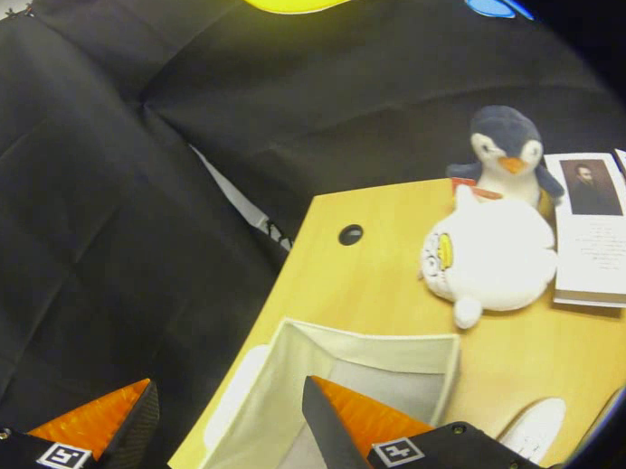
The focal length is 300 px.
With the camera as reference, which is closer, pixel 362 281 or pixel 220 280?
pixel 362 281

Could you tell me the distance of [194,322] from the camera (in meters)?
0.84

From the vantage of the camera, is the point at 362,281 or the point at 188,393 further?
the point at 188,393

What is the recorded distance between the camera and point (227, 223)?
3.146 feet

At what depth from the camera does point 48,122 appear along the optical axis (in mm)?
535

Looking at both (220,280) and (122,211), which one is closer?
(122,211)

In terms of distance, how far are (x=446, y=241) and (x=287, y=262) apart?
15.87 inches

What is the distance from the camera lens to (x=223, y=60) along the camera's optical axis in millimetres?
574

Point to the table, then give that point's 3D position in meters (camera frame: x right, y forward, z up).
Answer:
(365,283), at (0.098, 0.524, -0.097)

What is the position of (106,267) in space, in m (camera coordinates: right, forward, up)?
(-0.555, 0.659, -0.094)

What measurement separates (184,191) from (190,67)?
44.0cm

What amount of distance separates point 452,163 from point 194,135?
2.415 feet

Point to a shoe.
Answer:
(535, 426)

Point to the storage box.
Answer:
[365,355]

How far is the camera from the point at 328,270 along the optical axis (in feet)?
1.96

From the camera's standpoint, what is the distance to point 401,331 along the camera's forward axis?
1.374 feet

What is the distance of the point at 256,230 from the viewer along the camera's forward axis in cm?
109.0

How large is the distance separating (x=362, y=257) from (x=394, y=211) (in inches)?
5.37

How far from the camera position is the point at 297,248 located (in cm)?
71.0

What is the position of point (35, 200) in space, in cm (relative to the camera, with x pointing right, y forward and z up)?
(-70.3, 52.2, 13.7)
